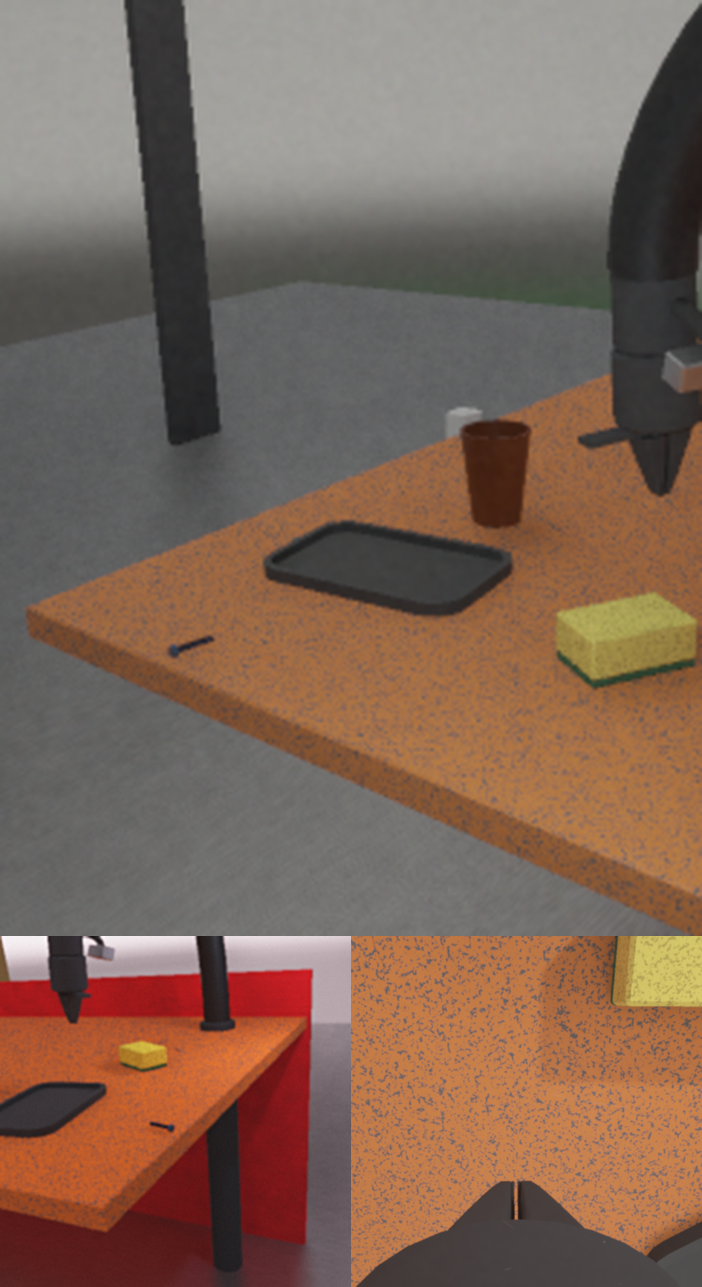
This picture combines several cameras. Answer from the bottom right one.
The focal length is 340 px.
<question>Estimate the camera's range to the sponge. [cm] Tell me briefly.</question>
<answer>Around 14.4 centimetres.</answer>
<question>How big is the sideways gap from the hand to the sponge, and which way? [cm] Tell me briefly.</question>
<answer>About 7.2 centimetres to the right, I think.</answer>
